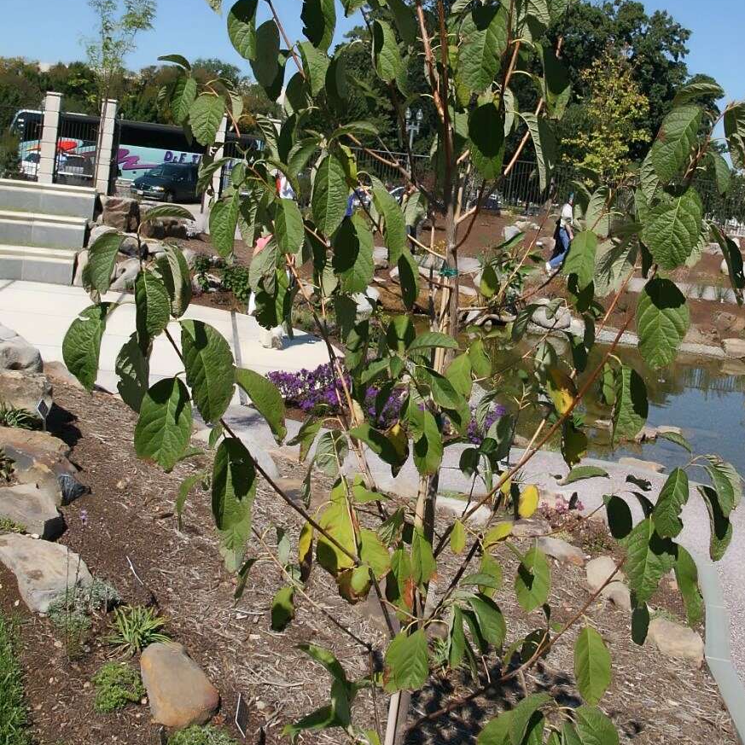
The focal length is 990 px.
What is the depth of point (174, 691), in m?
3.361
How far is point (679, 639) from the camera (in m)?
4.934
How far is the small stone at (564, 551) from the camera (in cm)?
576.2
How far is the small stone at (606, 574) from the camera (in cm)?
550.8
